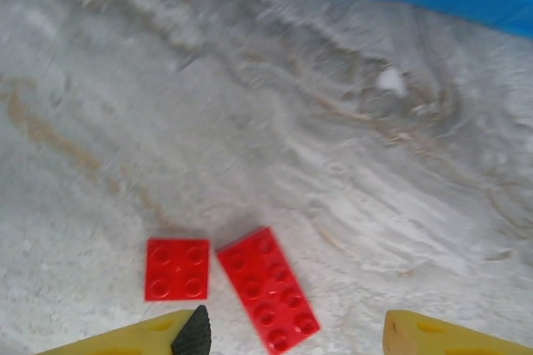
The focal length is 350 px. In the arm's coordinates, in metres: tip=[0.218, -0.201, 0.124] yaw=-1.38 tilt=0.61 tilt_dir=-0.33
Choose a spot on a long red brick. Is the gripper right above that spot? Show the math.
Long red brick: at (269, 291)
Spot straight below the gripper: (235, 280)
Offset right in the picture ≈ 0.018 m
Offset up in the picture ≈ -0.007 m
Picture right, in the arm's axes = (cos(yaw), sin(yaw)) = (cos(-1.38), sin(-1.38)) = (0.190, -0.982)
Picture up, in the arm's axes = (-sin(yaw), cos(yaw)) = (0.982, 0.190)
Move = offset right · picture right + offset up · picture up = 0.018 · (0.190, -0.982) + (-0.007) · (0.982, 0.190) = (-0.003, -0.019) m
New position = tip + move = (0.218, -0.201) + (-0.003, -0.019) = (0.215, -0.220) m
Length of the move = √((-0.003)² + (-0.019)²) = 0.019 m
Lined up (within 0.02 m)? 0.019 < 0.02, so yes
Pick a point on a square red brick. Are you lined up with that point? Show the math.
Square red brick: at (178, 269)
Spot straight below the gripper: (235, 280)
Offset right in the picture ≈ -0.028 m
Offset up in the picture ≈ 0.005 m
Picture right, in the arm's axes = (cos(yaw), sin(yaw)) = (cos(-1.38), sin(-1.38)) = (0.190, -0.982)
Picture up, in the arm's axes = (-sin(yaw), cos(yaw)) = (0.982, 0.190)
Move = offset right · picture right + offset up · picture up = -0.028 · (0.190, -0.982) + 0.005 · (0.982, 0.190) = (0.000, 0.028) m
New position = tip + move = (0.218, -0.201) + (0.000, 0.028) = (0.218, -0.173) m
Length of the move = √(0.000² + 0.028²) = 0.028 m
Lined up (within 0.02 m)? 0.028 ≥ 0.02, so no
